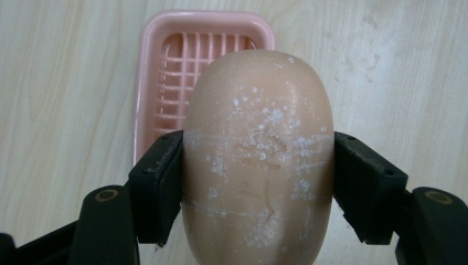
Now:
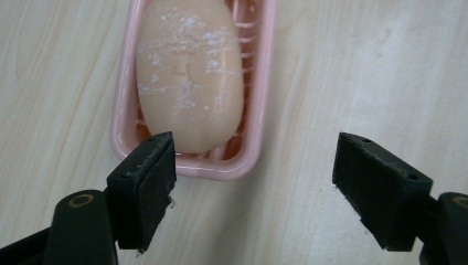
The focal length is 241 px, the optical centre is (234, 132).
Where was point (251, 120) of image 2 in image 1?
hidden
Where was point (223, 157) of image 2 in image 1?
hidden
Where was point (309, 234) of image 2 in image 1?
hidden
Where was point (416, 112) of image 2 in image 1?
[405, 131]
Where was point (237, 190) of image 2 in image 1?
hidden
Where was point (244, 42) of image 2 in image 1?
hidden
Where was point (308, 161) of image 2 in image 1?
hidden
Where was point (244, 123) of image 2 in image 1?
hidden
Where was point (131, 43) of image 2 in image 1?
[142, 91]
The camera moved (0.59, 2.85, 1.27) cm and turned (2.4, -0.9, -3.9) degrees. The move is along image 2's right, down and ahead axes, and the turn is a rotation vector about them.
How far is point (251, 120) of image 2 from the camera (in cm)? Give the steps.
Same point in image 1: hidden, so can't triangulate
Depth by eye: about 13.0 cm
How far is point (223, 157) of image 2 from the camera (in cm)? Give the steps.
Same point in image 1: hidden, so can't triangulate
Depth by eye: about 13.9 cm
